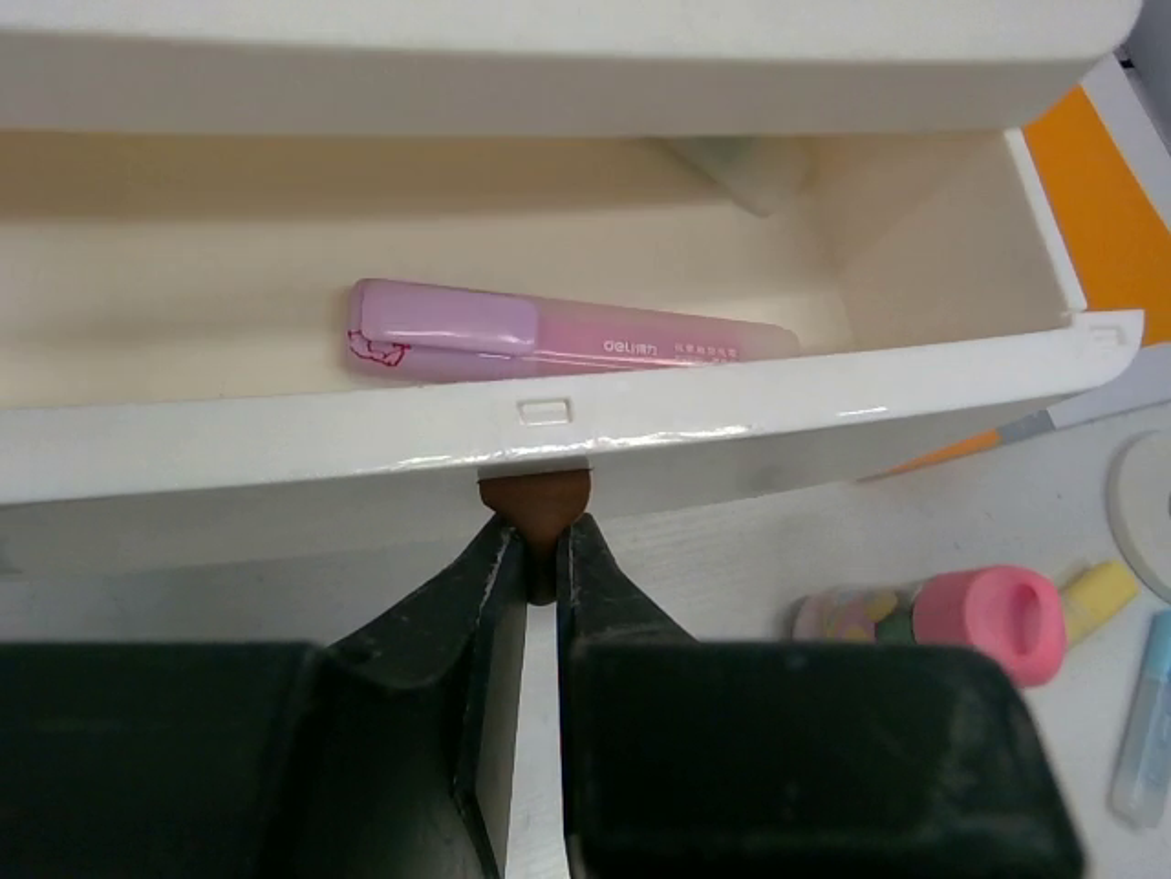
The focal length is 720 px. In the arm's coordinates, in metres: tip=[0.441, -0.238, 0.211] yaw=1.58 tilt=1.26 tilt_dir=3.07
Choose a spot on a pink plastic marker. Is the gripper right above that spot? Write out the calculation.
Pink plastic marker: pixel (549, 330)
Going straight down, the gripper lands at: (546, 527)
Offset right in the picture ≈ 0.004 m
Offset up in the picture ≈ 0.057 m
Picture right, in the arm's axes = (cos(yaw), sin(yaw)) = (cos(1.58), sin(1.58)) = (-0.009, 1.000)
Picture up, in the arm's axes = (-sin(yaw), cos(yaw)) = (-1.000, -0.009)
Move = offset right * picture right + offset up * picture up = 0.004 * (-0.009, 1.000) + 0.057 * (-1.000, -0.009) = (-0.057, 0.003) m
New position = tip + move = (0.441, -0.238) + (-0.057, 0.003) = (0.384, -0.235) m
Distance to move = sqrt((-0.057)^2 + 0.003^2) = 0.057 m
Lined up (within 0.02 m)? 0.057 >= 0.02, so no
